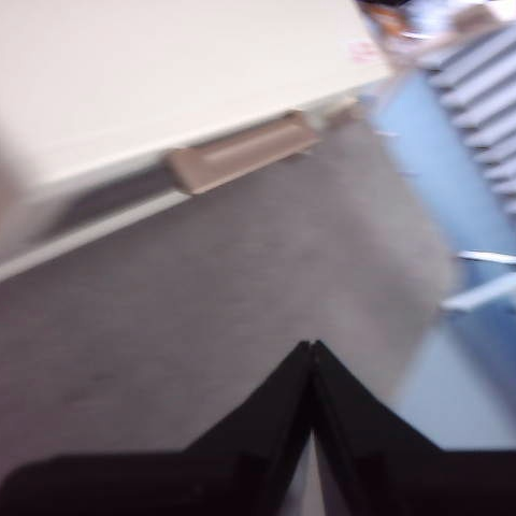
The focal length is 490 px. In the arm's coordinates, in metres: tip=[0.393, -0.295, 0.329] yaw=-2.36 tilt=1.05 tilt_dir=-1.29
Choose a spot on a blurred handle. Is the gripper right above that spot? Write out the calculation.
Blurred handle: at (240, 155)
Spot straight below the gripper: (23, 473)
Offset right in the image ≈ 0.034 m
Offset up in the image ≈ 0.166 m
Image right, in the arm's axes = (cos(yaw), sin(yaw)) = (cos(-2.36), sin(-2.36)) = (-0.710, -0.704)
Image up, in the arm's axes = (-sin(yaw), cos(yaw)) = (0.704, -0.710)
Move = offset right · image right + offset up · image up = 0.034 · (-0.710, -0.704) + 0.166 · (0.704, -0.710) = (0.093, -0.142) m
Goal = tip + move = (0.393, -0.295) + (0.093, -0.142) = (0.486, -0.437) m
Length of the move = √(0.093² + (-0.142)²) = 0.170 m
Lined up (within 0.02 m)? 0.170 ≥ 0.02, so no
